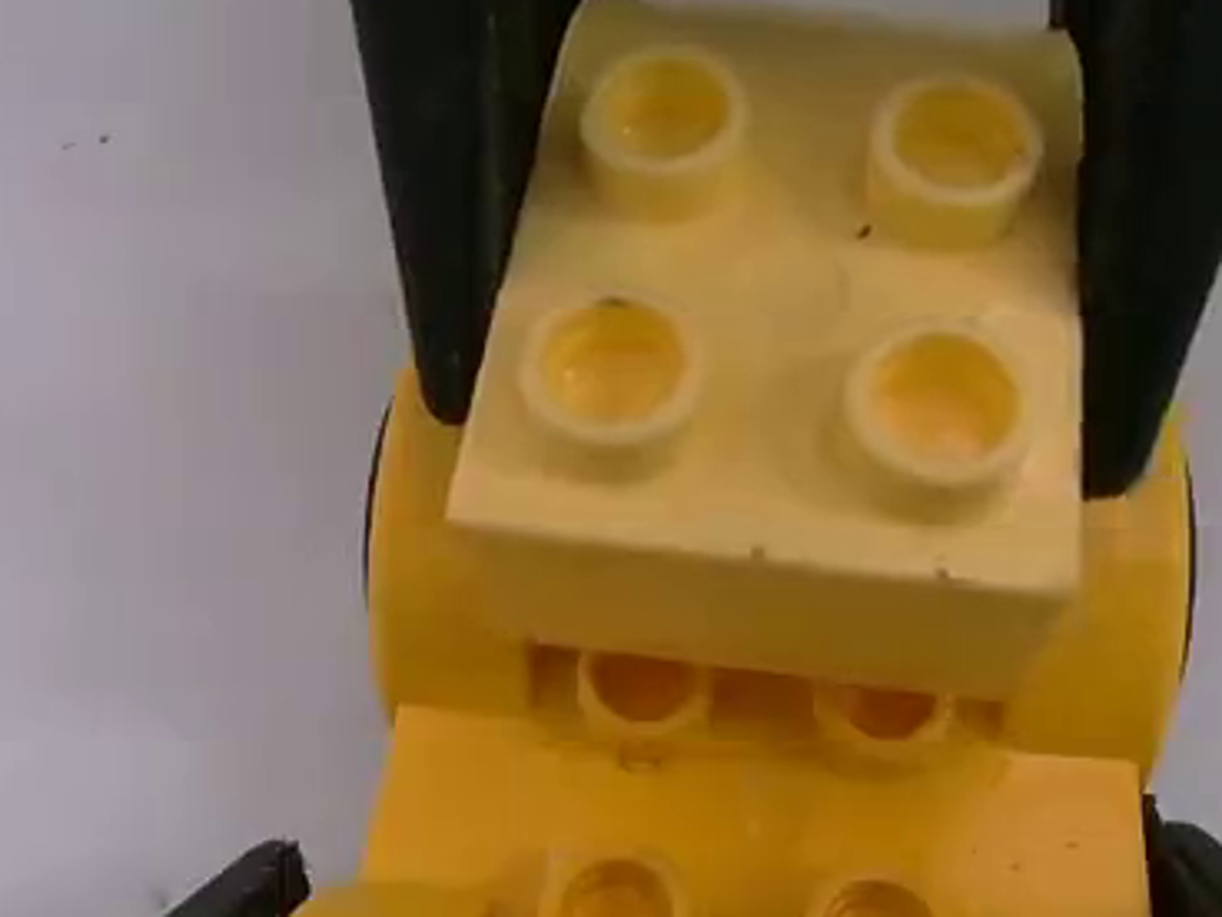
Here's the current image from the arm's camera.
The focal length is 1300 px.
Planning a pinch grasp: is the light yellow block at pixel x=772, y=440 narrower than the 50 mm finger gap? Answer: Yes
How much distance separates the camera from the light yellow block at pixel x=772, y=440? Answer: 72 mm
